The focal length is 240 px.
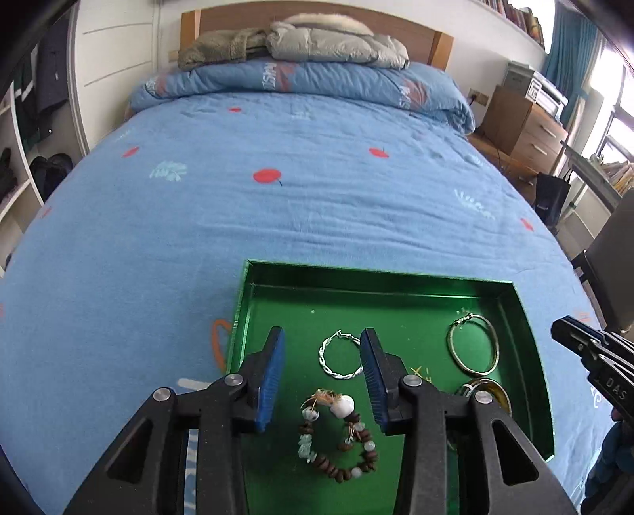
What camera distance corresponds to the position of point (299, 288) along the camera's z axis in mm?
225

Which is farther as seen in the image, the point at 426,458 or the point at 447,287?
the point at 447,287

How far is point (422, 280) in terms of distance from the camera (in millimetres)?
224

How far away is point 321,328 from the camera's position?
206mm

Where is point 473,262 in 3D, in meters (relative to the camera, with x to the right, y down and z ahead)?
(0.213, -0.011, 0.298)

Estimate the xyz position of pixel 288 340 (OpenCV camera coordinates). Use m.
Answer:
(-0.028, 0.059, 0.195)

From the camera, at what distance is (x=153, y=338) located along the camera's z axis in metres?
0.174

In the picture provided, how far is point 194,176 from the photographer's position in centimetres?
32.8

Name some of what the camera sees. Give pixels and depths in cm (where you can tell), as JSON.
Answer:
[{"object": "twisted silver hoop", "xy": [339, 357]}, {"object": "brown beaded bracelet", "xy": [339, 438]}, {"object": "blue bedspread", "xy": [277, 198], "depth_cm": 31.2}, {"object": "green tray", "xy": [436, 281], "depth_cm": 22.6}, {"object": "wooden dresser", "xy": [527, 127]}, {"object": "thin gold bangle", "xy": [474, 343]}]

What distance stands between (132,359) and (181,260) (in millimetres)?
118

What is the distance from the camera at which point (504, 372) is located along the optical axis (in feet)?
0.638

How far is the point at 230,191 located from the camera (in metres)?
0.310

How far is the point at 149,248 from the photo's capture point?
0.233 metres

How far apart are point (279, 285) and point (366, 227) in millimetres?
142

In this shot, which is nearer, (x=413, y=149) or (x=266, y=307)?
(x=266, y=307)

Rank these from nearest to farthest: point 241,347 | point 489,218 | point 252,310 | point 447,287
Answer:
point 241,347
point 252,310
point 447,287
point 489,218

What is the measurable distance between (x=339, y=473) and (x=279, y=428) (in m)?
0.056

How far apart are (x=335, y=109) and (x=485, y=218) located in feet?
1.803
